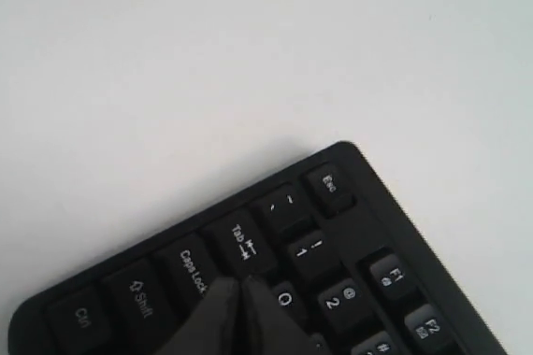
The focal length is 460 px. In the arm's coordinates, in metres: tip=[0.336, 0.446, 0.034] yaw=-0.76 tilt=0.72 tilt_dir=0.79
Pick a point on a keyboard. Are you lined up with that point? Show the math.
Keyboard: at (320, 228)
Spot straight below the gripper: (232, 347)
Offset right in the image ≈ 0.030 m
Offset up in the image ≈ 0.038 m
Image right, in the arm's axes = (cos(yaw), sin(yaw)) = (cos(-0.76), sin(-0.76)) = (0.725, -0.689)
Image up, in the arm's axes = (-sin(yaw), cos(yaw)) = (0.689, 0.725)
Move = offset right × image right + offset up × image up = 0.030 × (0.725, -0.689) + 0.038 × (0.689, 0.725) = (0.048, 0.007) m
Target = tip + move = (0.336, 0.446) + (0.048, 0.007) = (0.384, 0.453) m
Distance to move = √(0.048² + 0.007²) = 0.049 m
Lined up (within 0.02 m)? 0.049 ≥ 0.02, so no
